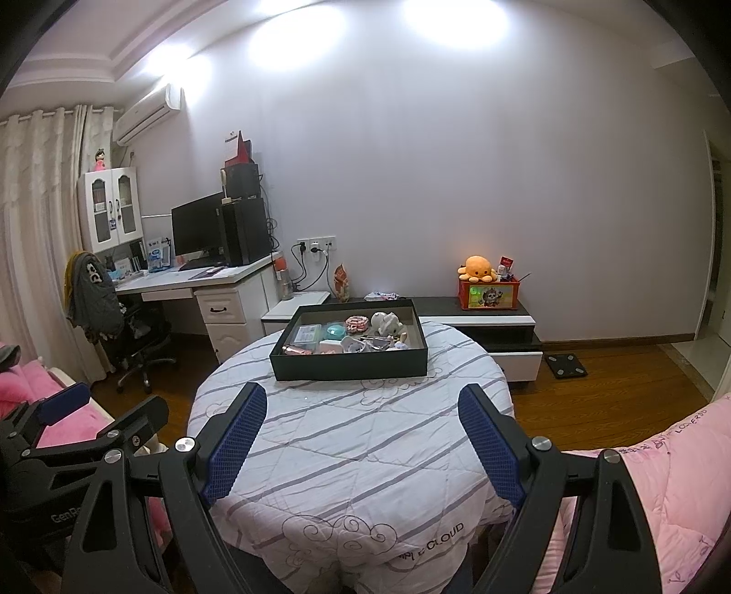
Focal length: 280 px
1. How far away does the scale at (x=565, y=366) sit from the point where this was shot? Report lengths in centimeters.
142.8 centimeters.
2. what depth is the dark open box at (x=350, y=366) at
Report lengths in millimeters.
479 millimeters.
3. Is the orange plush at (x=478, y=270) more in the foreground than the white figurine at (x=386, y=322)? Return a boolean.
False
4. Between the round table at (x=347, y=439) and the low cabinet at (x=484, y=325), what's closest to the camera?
The round table.
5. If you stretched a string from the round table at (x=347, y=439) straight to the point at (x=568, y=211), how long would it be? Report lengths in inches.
70.7 inches.
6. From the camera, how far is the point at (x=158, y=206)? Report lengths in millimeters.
1809 millimeters.
